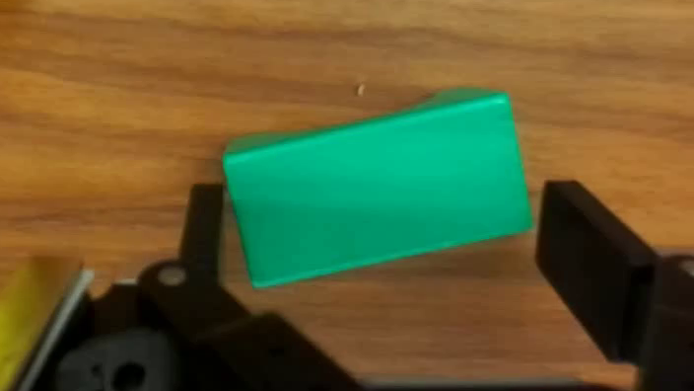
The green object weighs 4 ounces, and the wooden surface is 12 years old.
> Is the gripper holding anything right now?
No, the gripper's jaws are open and don't appear to be holding anything.
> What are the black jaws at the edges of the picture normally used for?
They are normally used for gripping and picking up objects.
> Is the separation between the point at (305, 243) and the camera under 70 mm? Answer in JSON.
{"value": false}
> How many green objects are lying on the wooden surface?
There is one green object on the wooden surface.
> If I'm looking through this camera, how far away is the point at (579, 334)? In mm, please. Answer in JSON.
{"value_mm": 199}
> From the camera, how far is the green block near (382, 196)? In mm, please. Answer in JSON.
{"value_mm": 157}
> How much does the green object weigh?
The green object weighs 4 ounces.
